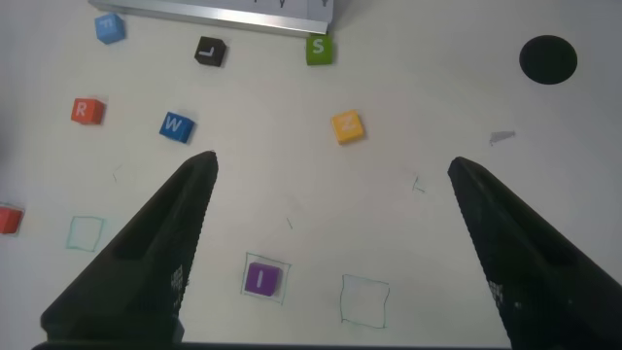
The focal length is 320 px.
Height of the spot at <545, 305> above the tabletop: 10.7 in
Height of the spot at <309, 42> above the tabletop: 0.7 in
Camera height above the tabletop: 14.0 in
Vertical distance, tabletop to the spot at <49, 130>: 0.0 in
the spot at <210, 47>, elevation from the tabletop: 0.7 in
